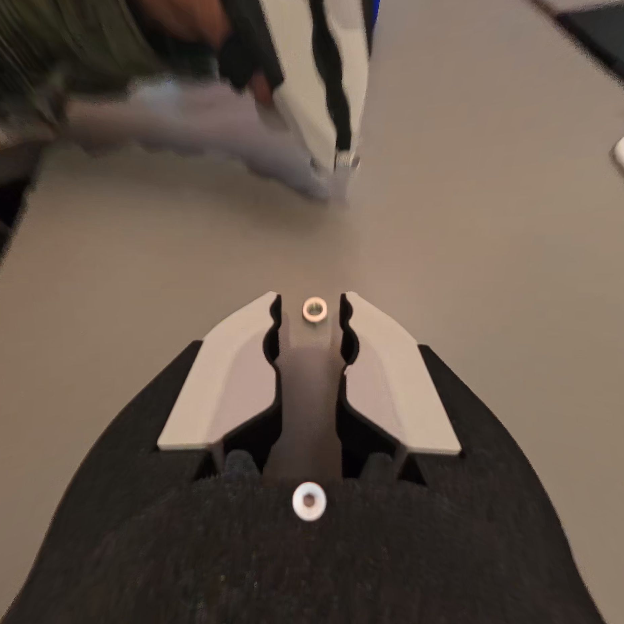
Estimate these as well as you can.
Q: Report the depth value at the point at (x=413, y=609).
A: It's roughly 3.8 centimeters from the lens.
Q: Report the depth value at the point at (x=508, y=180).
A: It's roughly 22.3 centimeters from the lens.
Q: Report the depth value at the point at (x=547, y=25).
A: It's roughly 31.8 centimeters from the lens.
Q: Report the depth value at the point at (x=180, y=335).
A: It's roughly 18.8 centimeters from the lens.
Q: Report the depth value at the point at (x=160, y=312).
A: It's roughly 19.6 centimeters from the lens.
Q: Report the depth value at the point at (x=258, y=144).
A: It's roughly 26.8 centimeters from the lens.
